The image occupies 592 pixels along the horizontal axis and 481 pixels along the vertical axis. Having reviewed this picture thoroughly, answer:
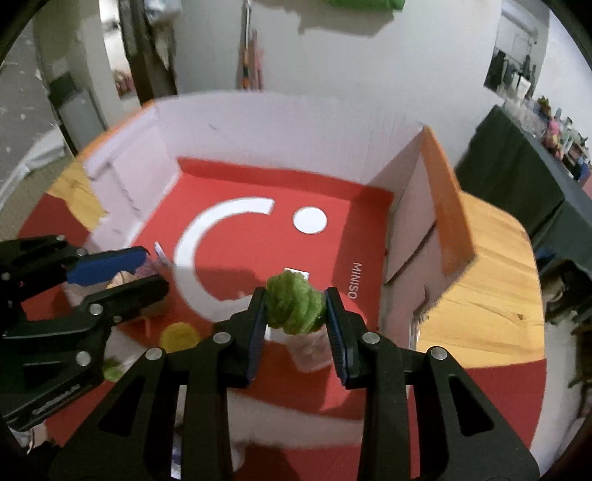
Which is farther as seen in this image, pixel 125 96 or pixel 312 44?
pixel 125 96

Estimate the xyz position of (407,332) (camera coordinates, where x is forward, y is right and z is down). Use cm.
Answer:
(11.4, 6.6, 5.6)

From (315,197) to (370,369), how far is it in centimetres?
18.0

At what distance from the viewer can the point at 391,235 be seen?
19.5cm

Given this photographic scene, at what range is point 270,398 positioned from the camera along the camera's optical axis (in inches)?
4.85

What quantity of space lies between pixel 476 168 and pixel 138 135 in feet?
3.784

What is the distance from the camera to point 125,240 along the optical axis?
191mm

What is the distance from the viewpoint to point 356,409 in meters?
0.118

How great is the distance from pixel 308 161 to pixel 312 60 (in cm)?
91.9

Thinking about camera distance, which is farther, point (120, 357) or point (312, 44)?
point (312, 44)

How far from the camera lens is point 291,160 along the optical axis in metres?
0.206

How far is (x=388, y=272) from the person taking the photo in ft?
0.584

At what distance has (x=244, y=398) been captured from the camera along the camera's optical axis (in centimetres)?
12.1

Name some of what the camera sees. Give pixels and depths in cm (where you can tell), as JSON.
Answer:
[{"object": "doll", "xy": [126, 278]}, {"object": "fuzzy green ball", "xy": [295, 308], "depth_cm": 9.9}, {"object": "red cloth", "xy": [500, 389]}, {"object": "clear plastic case", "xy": [311, 352]}, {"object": "yellow disc", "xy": [180, 335], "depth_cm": 13.5}]

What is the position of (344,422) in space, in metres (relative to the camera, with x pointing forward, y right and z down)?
(0.113, 0.034, 0.125)

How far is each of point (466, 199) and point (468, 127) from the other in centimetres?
86.5

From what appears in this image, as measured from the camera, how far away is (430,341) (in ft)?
0.489

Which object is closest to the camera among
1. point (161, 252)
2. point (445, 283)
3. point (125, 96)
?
point (445, 283)
